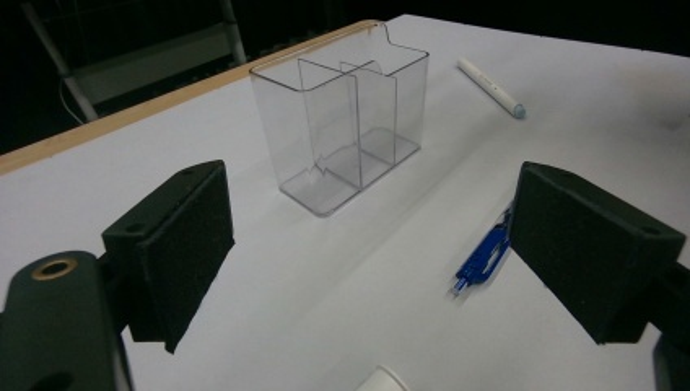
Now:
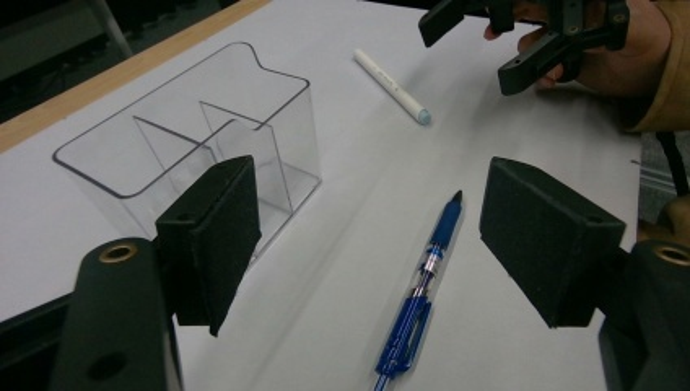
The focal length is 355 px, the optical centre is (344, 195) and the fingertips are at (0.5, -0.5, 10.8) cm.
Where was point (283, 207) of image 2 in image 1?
[387, 160]
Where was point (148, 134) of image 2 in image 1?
[304, 69]
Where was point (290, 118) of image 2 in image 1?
[409, 79]
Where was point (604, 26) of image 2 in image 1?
out of view
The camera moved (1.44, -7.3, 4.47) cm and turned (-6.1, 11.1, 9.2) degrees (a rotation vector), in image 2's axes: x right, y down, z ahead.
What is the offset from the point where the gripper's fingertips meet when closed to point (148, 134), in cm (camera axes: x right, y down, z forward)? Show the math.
In image 1: (304, 69)
Lens distortion: small
Corrected for the turn = (304, 69) rotated by (6.1, -11.1, -9.2) degrees = (203, 32)
Parallax in y = 32 − 134 = -102 px
Pixels from centre = 32 − 195 = -163 px
Depth = (focal length × move down − pixels from centre × move ahead) / parallax = (355 × (-7.3) − (-163) × 4.47) / (-102) = (-2591.5 − (-728.61)) / (-102) = -1862.89 / (-102) = 18.3 cm
Right of the camera = (x − centre x) × depth / focal length = (148 − 344) × 18.3 / 355 = -10.1 cm
Down from the camera = (y − centre y) × depth / focal length = (134 − 195) × 18.3 / 355 = -3.1 cm
Offset = (right, down, depth) − fingertips = (-10.1, -3.1, 18.3) − (0.5, -0.5, 10.8) = (-10.6, -2.6, 7.5) cm
Between the fingers? no
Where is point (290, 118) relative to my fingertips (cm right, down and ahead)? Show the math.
In image 1: (409, 79)
Lens distortion: small
Corrected for the turn = (409, 79) rotated by (6.1, -11.1, -9.2) degrees = (318, 33)
Parallax in y = 33 − 118 = -85 px
Pixels from centre = 33 − 195 = -162 px
Depth = (focal length × move down − pixels from centre × move ahead) / parallax = (355 × (-7.3) − (-162) × 4.47) / (-85) = (-2591.5 − (-724.14)) / (-85) = -1867.36 / (-85) = 22.0 cm
Right of the camera = (x − centre x) × depth / focal length = (290 − 344) × 22.0 / 355 = -3.3 cm
Down from the camera = (y − centre y) × depth / focal length = (118 − 195) × 22.0 / 355 = -4.8 cm
Offset = (right, down, depth) − fingertips = (-3.3, -4.8, 22.0) − (0.5, -0.5, 10.8) = (-3.8, -4.3, 11.2) cm
Between the fingers? no
